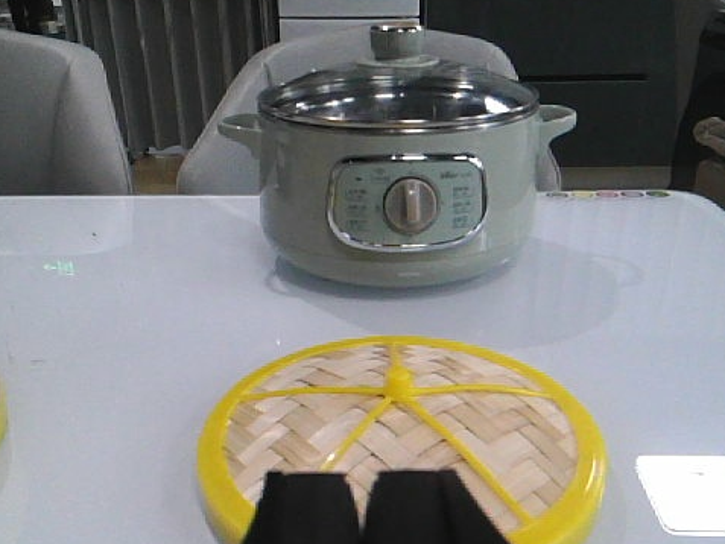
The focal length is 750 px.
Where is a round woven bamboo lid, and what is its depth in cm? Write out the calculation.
Position in the image: (356, 409)
Edge pixels: (204, 431), (603, 464)
Apparent size = √((603 - 204)² + (464 - 431)²) = 400 px
True size ≈ 21.4 cm
Depth = focal length · true size / apparent size = 750 · 21.4 / 400 = 40.1 cm
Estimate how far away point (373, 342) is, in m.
0.50
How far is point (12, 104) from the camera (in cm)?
98.3
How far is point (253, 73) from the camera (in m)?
0.99
